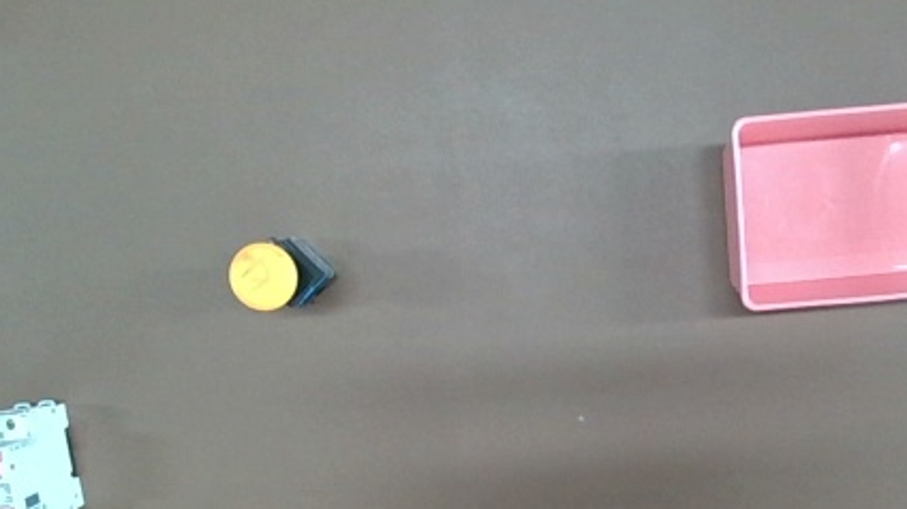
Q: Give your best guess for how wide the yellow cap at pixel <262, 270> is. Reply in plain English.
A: Something like 1.5 in.
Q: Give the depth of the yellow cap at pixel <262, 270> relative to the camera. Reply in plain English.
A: I'd estimate 18.5 in.
